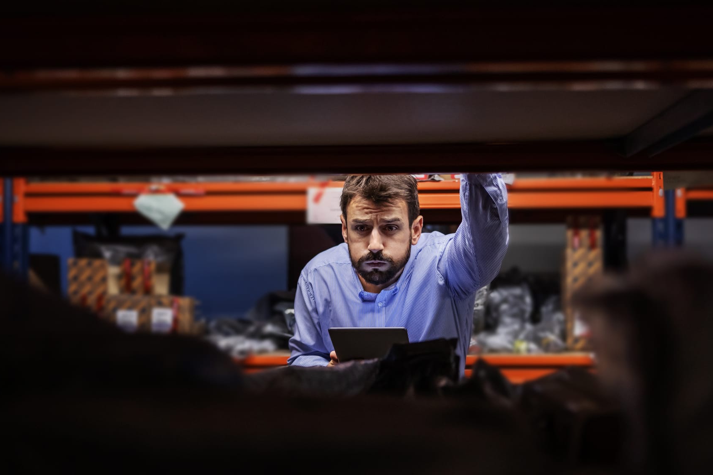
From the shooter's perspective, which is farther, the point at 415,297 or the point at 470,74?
the point at 415,297

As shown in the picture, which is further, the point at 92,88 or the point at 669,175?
the point at 669,175

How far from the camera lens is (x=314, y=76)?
1.78 ft

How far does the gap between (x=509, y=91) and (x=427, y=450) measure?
1.53 ft

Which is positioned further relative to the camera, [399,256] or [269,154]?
[399,256]

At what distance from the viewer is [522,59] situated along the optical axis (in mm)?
503

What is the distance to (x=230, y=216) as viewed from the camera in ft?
10.5

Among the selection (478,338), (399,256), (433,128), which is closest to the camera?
(433,128)

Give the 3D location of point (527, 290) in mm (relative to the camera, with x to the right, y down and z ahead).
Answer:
(939, 290, 3225)

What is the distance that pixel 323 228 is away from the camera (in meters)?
2.19

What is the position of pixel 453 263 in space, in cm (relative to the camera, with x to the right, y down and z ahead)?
(32, 8, 192)

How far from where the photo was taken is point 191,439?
1.26ft

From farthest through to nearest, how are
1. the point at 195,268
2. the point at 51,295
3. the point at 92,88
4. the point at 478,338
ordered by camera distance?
the point at 195,268
the point at 478,338
the point at 92,88
the point at 51,295

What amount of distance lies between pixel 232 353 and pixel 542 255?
353 cm

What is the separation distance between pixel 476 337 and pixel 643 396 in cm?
279

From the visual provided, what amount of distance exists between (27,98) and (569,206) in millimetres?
2525

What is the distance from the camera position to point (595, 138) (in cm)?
101

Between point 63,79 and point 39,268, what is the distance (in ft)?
10.4

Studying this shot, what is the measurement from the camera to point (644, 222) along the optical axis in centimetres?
367

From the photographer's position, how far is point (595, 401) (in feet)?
1.50

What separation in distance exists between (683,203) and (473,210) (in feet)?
5.52

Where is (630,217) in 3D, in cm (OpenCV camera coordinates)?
(156, -11, 334)

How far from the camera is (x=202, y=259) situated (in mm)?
3704
